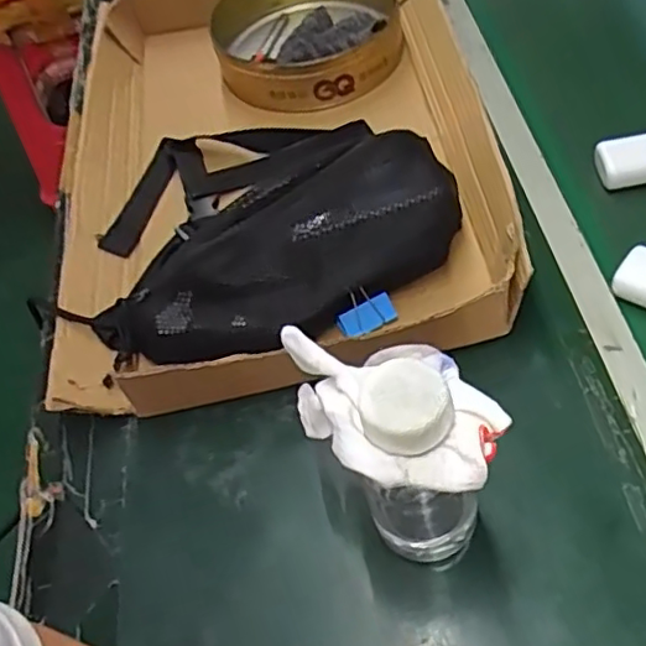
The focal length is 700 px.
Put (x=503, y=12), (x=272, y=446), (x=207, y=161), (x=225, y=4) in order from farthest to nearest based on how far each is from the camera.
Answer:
(x=503, y=12) > (x=225, y=4) > (x=207, y=161) > (x=272, y=446)

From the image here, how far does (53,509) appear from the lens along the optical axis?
1.593 ft

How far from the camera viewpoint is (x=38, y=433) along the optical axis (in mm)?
522

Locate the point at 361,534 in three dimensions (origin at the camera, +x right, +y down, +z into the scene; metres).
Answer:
(0.025, 0.132, 0.430)

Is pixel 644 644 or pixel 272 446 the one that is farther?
pixel 272 446

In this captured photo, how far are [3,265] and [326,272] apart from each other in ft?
4.391

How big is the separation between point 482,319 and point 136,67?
49.3 cm

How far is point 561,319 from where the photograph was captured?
49.7cm

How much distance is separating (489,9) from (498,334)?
538 mm

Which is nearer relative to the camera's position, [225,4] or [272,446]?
[272,446]

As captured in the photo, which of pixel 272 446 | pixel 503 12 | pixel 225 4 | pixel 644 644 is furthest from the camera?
pixel 503 12

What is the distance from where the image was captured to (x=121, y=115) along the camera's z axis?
75.9cm

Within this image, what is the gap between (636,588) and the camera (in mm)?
374

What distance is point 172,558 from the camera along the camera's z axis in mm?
449

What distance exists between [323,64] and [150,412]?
0.360 m

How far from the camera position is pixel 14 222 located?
1.710 meters

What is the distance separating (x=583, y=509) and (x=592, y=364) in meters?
0.111

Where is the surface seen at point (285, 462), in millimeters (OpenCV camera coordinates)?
(-25, 94, 471)

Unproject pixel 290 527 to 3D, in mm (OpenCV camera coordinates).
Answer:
(-21, 132, 448)

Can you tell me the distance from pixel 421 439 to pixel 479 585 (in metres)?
0.140

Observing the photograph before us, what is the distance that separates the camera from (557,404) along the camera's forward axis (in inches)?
17.83

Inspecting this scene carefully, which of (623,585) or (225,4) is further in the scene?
(225,4)

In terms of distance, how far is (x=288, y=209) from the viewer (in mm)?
527
